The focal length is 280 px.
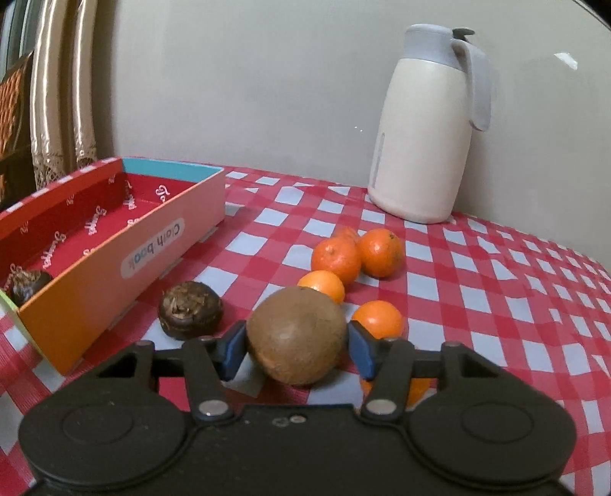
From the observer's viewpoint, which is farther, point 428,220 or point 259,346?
point 428,220

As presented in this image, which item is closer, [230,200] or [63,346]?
[63,346]

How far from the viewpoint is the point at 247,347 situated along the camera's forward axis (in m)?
0.126

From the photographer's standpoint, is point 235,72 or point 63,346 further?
point 235,72

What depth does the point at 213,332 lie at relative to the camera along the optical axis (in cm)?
17.1

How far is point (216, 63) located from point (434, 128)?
1.312ft

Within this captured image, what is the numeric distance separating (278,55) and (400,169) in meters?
0.291

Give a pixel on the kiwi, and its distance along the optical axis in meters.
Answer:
(296, 336), 0.119 meters

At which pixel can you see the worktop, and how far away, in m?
[477, 275], 0.255 m

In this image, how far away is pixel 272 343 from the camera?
0.120 meters

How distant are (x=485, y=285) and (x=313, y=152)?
349 mm

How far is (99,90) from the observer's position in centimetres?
49.3

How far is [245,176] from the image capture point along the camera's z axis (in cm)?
42.6

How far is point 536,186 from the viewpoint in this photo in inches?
14.38

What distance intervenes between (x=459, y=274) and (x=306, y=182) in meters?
0.262

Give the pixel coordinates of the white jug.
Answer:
(428, 130)

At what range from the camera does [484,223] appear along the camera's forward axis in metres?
0.380

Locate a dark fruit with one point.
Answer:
(190, 315)

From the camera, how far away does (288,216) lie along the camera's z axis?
0.322 metres

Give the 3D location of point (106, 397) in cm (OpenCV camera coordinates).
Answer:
(-4.6, 3.4, 5.1)

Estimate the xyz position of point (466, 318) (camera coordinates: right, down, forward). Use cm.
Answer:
(13.7, 4.9, 20.0)
